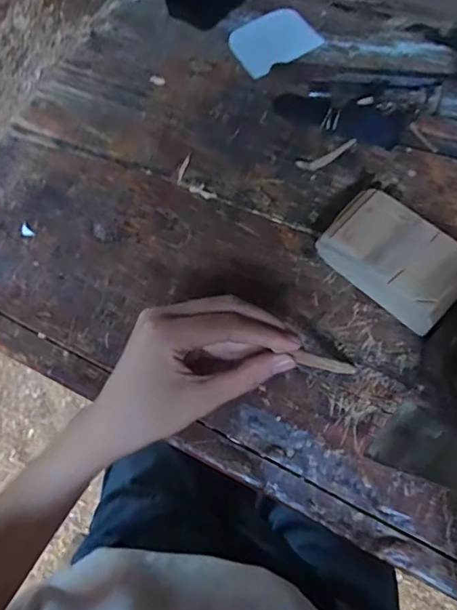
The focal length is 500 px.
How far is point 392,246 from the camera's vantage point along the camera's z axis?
352mm

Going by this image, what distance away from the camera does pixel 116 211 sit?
418 millimetres

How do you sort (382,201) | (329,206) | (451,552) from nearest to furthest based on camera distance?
(451,552) → (382,201) → (329,206)

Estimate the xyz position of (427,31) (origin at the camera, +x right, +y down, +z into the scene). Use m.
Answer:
(0.199, -0.273, 0.501)

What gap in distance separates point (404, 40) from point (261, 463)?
42.2 centimetres

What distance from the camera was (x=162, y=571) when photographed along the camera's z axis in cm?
38.0

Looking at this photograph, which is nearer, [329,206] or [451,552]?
[451,552]

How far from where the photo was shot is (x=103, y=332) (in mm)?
377

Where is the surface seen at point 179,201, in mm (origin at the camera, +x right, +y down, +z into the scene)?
(-42, -87, 421)

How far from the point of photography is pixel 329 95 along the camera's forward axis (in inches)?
17.87

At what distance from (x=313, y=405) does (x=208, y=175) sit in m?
0.212

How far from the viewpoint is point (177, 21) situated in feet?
1.643

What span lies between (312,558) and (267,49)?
0.494m

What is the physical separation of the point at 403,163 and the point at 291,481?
0.278 metres

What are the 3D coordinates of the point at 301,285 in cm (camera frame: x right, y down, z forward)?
(5.7, -1.5, 38.5)

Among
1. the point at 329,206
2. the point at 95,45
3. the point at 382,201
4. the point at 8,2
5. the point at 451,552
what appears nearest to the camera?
the point at 451,552

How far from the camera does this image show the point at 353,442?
340mm

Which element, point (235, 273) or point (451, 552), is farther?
point (235, 273)

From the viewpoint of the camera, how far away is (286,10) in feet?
1.609

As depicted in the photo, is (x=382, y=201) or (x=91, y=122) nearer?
(x=382, y=201)

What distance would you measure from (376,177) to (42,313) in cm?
29.3

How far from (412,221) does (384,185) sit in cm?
6.9

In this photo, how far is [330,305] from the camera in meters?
0.378
